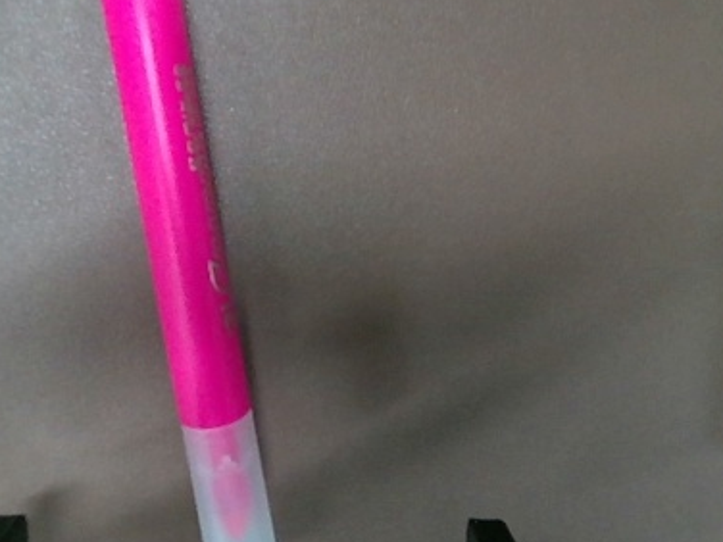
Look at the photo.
Prompt: Range to pixel (627, 98), in inches? Format: JSON
Response: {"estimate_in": 6.7}

Prompt: From this vantage point, how far off is pixel (106, 427), in inches? Format: JSON
Response: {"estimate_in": 6.0}

Prompt: Let me know how far beyond pixel (202, 135) pixel (629, 344) sits along the viewing direction. Answer in inches. Format: JSON
Response: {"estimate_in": 1.3}

Prompt: In the actual world, pixel (627, 98) is how far from pixel (202, 135), in inches? Format: JSON
Response: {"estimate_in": 3.7}

Prompt: Quick check: how far is pixel (629, 344) from pixel (383, 241), in inches? Format: JSON
Response: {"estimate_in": 2.5}

